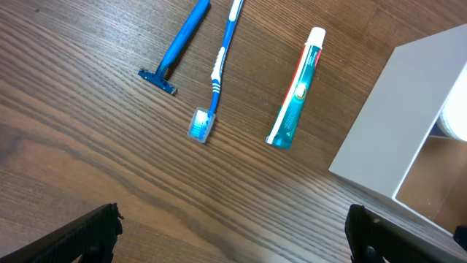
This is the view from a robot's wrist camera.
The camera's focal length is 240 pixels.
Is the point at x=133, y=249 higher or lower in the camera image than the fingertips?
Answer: The point at x=133, y=249 is lower in the camera image.
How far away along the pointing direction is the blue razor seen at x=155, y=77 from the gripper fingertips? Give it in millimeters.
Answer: Roughly 184 millimeters ahead of the tips.
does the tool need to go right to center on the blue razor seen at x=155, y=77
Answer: nope
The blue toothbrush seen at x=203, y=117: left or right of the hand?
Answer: The answer is left.
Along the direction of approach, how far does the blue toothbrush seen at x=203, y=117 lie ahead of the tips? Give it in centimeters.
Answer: It's 17.2 centimeters.
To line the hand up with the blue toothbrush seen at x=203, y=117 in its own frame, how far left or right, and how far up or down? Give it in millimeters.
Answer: It's 34 millimeters left and 29 millimeters down.
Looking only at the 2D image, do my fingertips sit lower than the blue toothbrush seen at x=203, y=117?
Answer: Yep.
